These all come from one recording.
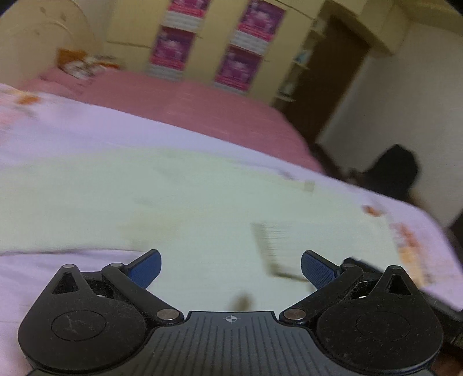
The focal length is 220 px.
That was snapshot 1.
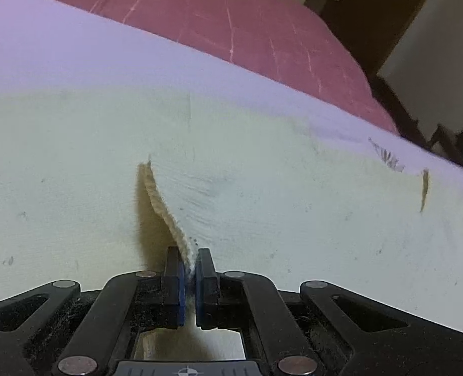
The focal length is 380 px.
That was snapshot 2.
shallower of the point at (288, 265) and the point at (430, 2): the point at (288, 265)
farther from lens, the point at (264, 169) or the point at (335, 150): the point at (335, 150)
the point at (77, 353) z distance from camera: 62mm
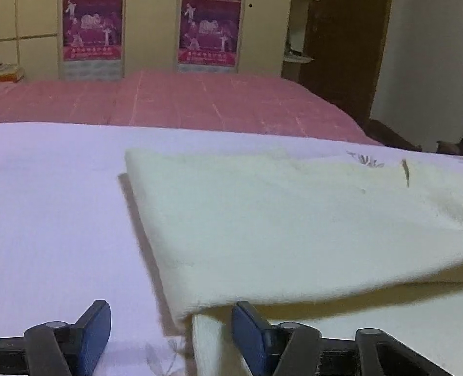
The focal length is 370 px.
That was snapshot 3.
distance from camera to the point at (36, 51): 2014mm
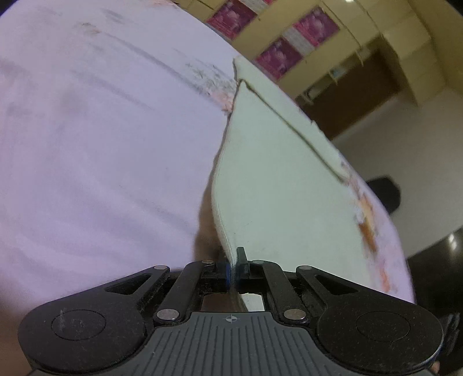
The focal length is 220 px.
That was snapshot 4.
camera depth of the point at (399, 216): 1980mm
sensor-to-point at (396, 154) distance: 2311mm
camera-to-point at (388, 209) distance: 2035mm
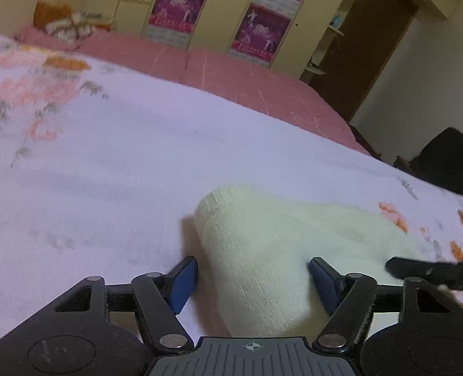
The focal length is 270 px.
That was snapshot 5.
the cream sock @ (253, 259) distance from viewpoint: 123mm
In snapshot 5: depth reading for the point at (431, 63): 2231mm
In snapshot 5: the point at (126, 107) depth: 236mm
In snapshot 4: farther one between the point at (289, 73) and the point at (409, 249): the point at (289, 73)
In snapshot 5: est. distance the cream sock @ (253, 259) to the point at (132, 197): 94mm
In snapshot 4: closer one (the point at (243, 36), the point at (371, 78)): the point at (243, 36)
